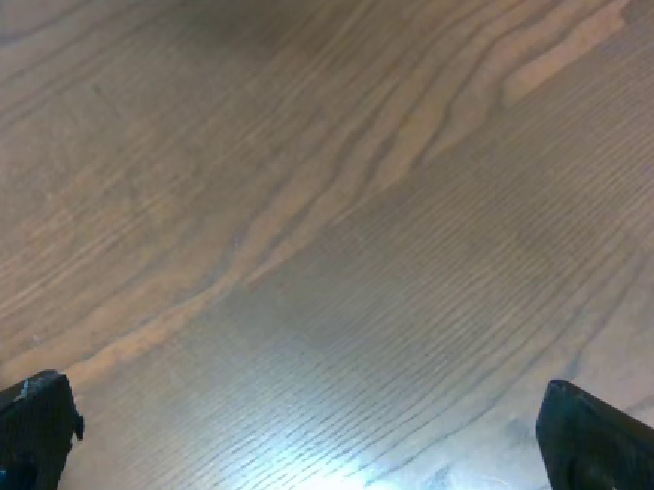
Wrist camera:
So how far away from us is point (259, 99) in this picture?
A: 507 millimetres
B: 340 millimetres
B
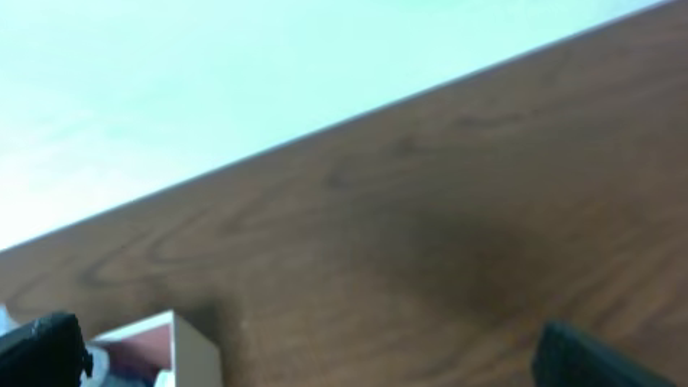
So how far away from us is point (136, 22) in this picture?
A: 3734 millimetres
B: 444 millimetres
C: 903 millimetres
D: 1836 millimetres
B
